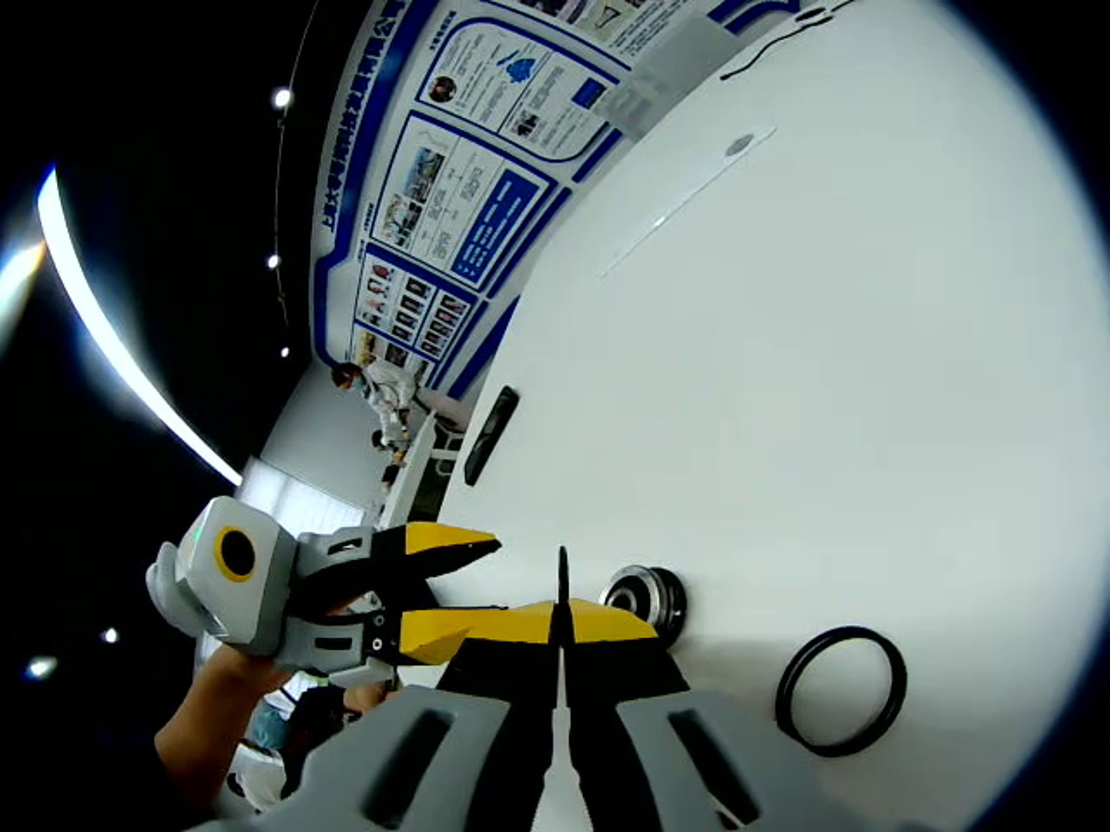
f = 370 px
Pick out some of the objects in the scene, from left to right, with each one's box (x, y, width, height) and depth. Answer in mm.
- blue white poster: [356, 255, 72, 90], 2919 mm
- blue white poster: [371, 116, 177, 168], 2042 mm
- round metal bearing: [598, 565, 89, 83], 139 mm
- black rubber ring: [652, 567, 35, 81], 135 mm

